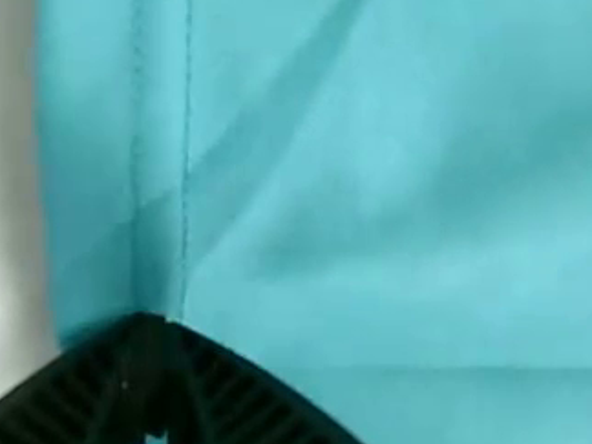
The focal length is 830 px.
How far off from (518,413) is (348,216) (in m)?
0.05

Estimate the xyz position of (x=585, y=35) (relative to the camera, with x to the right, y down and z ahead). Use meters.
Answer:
(0.046, -0.030, 0.140)

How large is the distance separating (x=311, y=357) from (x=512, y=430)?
0.04 m

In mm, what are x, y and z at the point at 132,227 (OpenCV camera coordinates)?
(-27, 1, 135)

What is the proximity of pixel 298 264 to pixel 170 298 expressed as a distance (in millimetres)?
23

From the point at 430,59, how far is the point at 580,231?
0.133 feet

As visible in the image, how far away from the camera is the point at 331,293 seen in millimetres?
148

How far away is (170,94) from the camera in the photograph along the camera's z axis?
12.9 cm

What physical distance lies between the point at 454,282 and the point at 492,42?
41 millimetres

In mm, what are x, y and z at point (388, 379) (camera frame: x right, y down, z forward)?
(17, 29, 159)

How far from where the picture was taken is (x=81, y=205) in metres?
0.13

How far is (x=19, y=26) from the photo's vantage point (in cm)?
13.3

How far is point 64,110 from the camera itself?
0.12m

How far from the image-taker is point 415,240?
146mm

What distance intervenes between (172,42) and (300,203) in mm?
34

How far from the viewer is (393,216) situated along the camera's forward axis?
144mm

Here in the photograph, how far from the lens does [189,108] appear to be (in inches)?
5.13

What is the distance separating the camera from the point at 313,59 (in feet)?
0.43
